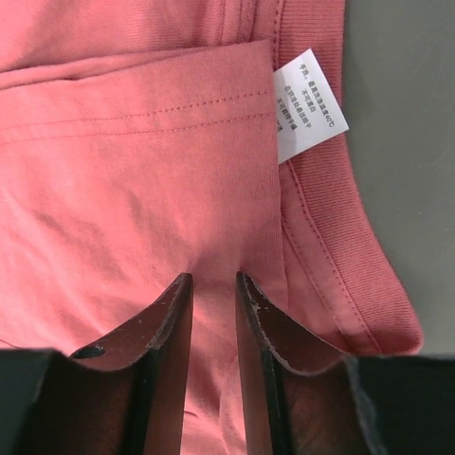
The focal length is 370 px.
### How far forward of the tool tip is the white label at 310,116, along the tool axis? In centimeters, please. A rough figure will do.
2 cm.

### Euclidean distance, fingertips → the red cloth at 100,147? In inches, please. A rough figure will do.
3 in from the fingertips.

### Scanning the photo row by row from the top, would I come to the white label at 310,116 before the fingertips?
Yes.

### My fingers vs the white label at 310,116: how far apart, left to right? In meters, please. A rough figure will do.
Something like 0.03 m right.

